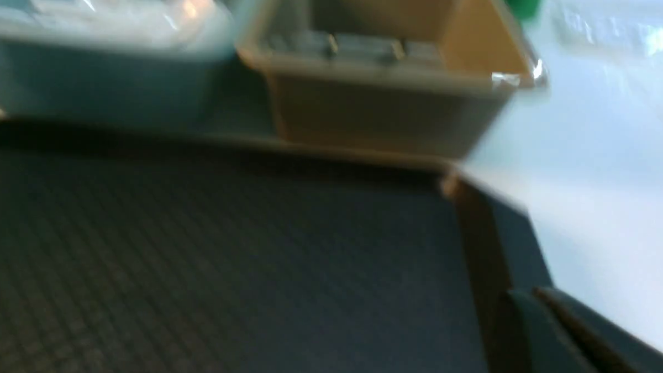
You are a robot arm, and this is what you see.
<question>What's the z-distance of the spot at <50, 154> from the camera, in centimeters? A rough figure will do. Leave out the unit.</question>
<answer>40</answer>
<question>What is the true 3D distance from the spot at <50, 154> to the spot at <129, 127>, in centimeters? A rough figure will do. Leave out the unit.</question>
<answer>6</answer>
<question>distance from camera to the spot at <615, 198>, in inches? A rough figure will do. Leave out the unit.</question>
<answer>17</answer>
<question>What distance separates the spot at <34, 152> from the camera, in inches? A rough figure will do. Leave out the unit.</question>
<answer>16</answer>
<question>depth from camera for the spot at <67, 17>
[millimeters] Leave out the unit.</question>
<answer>474</answer>
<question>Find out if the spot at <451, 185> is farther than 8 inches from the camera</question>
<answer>yes</answer>
